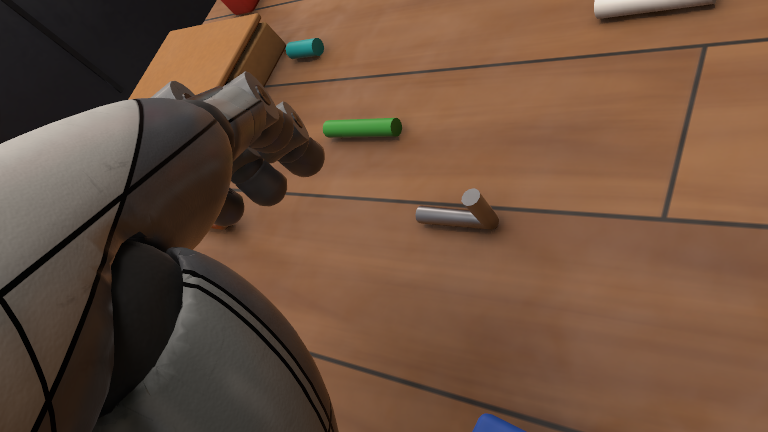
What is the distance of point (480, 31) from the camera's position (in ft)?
1.357

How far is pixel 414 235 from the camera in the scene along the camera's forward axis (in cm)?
35.4

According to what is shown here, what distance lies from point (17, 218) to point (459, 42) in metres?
0.378

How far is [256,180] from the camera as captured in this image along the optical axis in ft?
0.737

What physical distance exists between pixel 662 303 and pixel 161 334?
0.760ft

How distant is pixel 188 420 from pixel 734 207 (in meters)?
0.254

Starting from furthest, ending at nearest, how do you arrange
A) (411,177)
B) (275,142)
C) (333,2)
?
(333,2)
(411,177)
(275,142)

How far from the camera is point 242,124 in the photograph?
15.3 cm

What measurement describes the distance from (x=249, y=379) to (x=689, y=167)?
0.258 metres

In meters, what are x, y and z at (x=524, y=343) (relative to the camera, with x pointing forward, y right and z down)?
(0.286, 0.064, 0.058)

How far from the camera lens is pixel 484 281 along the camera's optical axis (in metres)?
0.314

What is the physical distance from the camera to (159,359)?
80 mm

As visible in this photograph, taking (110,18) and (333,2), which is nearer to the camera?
(333,2)

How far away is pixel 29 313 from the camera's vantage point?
64 mm

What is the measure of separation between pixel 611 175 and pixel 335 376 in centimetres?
17.4

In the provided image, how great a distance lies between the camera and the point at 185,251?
0.300ft

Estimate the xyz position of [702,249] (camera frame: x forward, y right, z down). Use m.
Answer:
(0.264, 0.133, 0.014)

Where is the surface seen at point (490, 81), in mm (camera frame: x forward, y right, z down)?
(384, 65, -82)

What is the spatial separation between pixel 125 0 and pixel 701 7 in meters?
2.258

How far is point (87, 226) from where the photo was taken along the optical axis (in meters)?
0.078

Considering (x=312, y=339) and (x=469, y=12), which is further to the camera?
(x=469, y=12)

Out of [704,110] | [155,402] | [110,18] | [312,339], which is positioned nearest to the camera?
[155,402]

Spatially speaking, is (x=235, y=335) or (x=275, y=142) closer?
(x=235, y=335)
